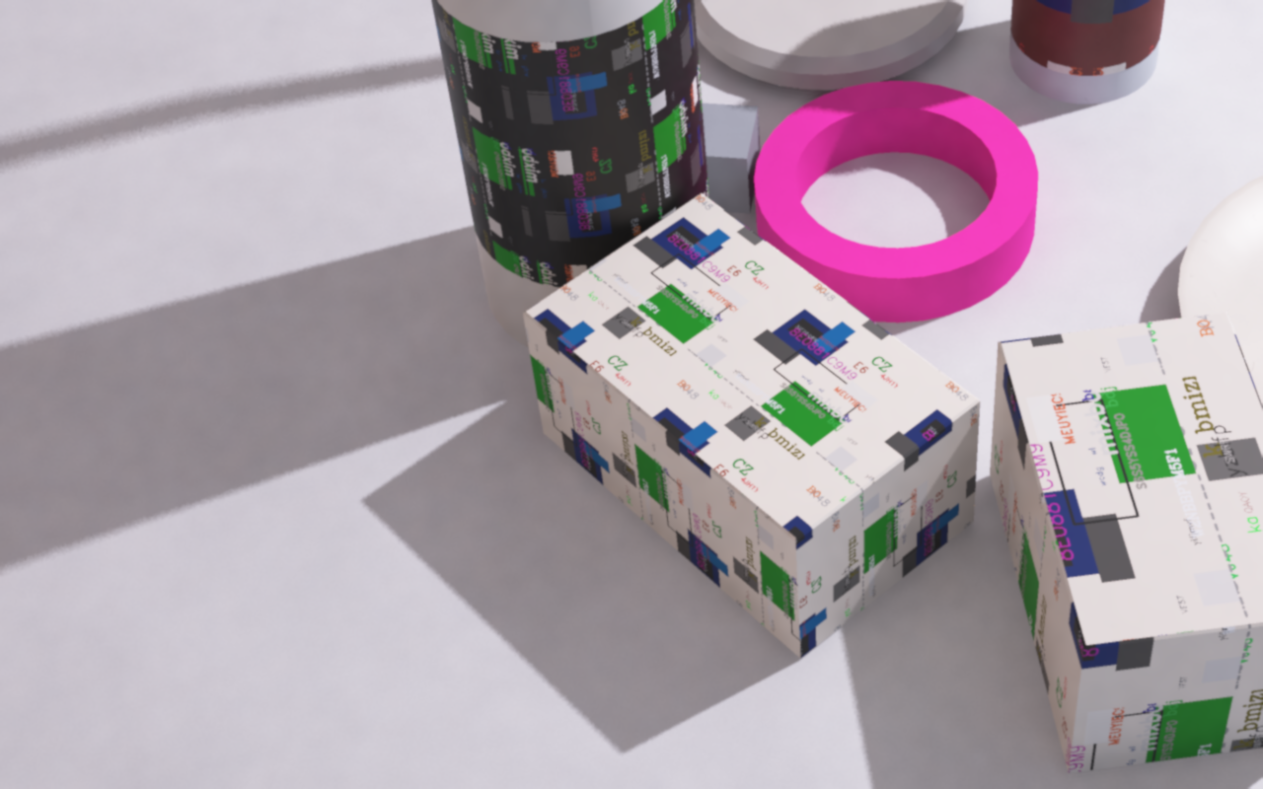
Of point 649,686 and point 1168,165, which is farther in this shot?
point 1168,165

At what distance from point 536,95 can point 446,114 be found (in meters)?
0.20

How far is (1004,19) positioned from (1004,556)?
278 mm

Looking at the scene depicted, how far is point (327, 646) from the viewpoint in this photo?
0.77 metres

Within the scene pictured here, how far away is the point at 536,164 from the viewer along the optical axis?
30.25 inches

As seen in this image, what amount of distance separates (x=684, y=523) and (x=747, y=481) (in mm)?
53

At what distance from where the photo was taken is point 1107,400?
0.72 meters

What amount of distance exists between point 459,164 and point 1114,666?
14.55 inches

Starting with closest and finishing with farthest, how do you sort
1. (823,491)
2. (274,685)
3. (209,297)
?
1. (823,491)
2. (274,685)
3. (209,297)

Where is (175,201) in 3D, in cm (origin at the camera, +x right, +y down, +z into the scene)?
(-18.4, -7.8, 91.7)

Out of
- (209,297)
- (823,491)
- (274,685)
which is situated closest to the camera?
(823,491)

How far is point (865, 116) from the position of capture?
2.909 ft

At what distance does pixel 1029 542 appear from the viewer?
0.73 meters

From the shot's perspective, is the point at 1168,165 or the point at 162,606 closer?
the point at 162,606

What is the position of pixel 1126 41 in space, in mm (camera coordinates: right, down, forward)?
(194, -138, 890)

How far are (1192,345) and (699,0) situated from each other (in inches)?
11.88

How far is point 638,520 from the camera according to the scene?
2.603 feet

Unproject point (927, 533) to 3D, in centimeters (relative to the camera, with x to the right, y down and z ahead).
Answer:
(9.9, 4.6, 76.0)

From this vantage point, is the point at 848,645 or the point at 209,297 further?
the point at 209,297

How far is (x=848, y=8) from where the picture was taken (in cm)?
93.4

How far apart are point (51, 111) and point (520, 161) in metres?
0.28

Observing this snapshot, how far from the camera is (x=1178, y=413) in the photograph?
71.5 cm

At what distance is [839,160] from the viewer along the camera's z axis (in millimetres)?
898
